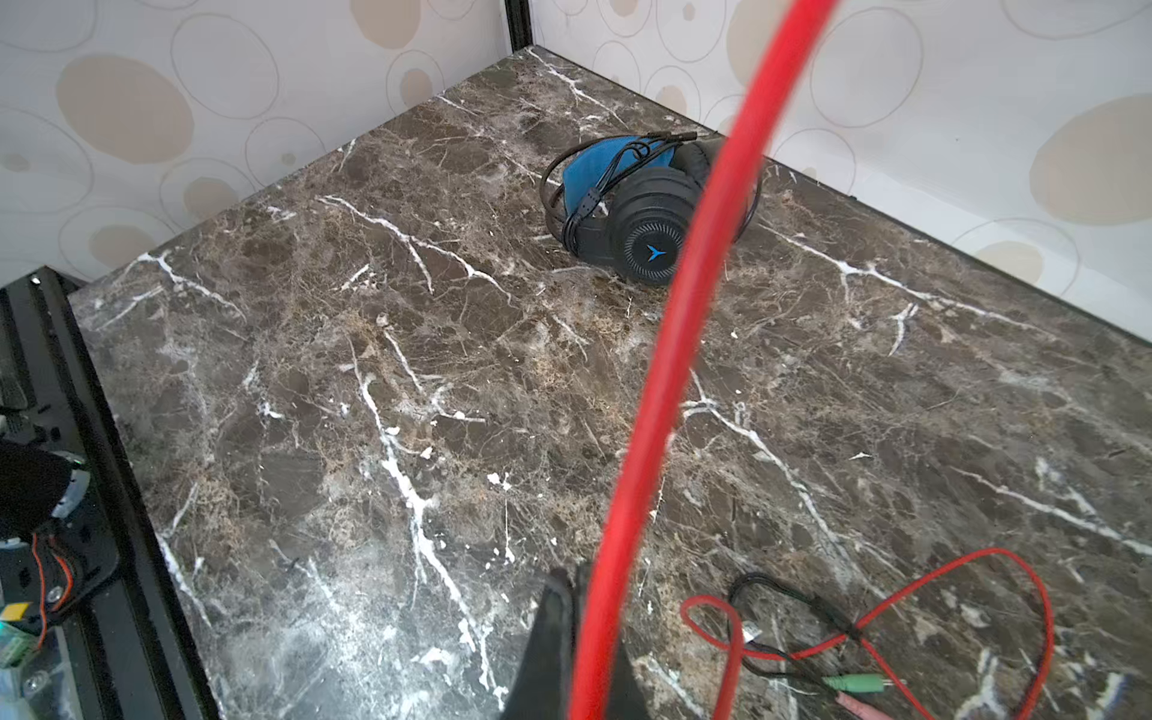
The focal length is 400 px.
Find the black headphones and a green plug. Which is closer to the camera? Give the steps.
Black headphones: pixel (633, 241), depth ~ 36.7 cm
Green plug: pixel (866, 683), depth ~ 25.4 cm
Comparison: 25.4 < 36.7
Closer: green plug
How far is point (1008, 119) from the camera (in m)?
0.373
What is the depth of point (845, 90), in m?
0.449
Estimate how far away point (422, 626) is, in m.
0.281
